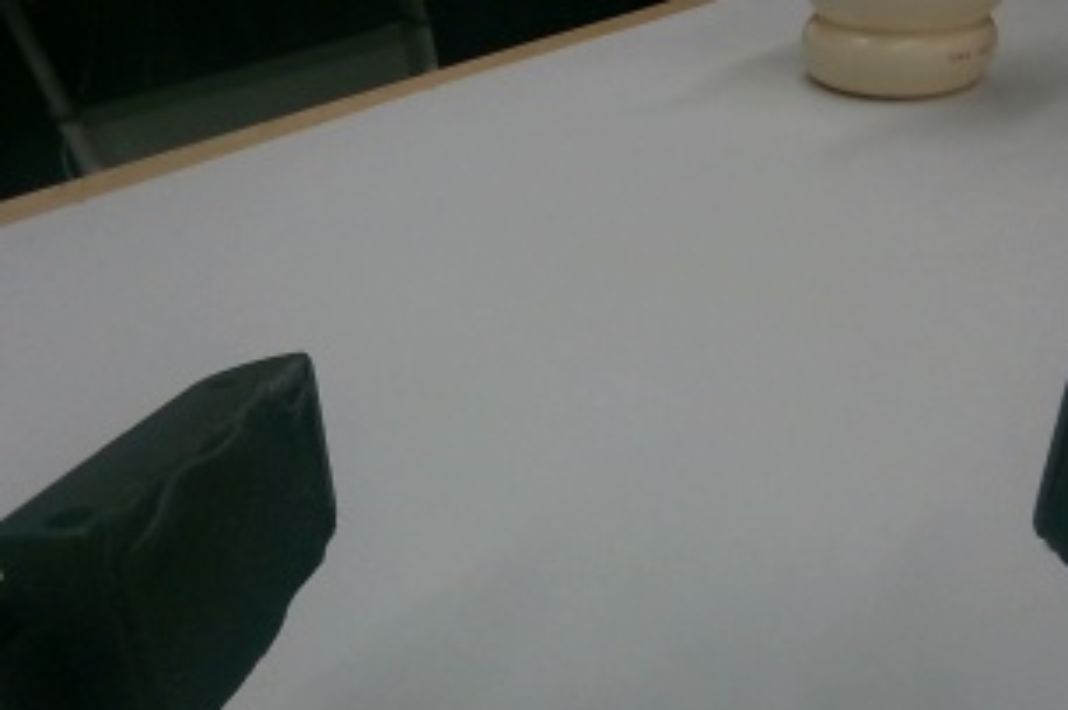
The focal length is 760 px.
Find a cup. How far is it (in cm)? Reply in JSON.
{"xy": [901, 43], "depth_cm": 38.4}
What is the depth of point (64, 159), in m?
1.426
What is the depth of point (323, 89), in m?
1.715
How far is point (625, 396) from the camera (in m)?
0.224
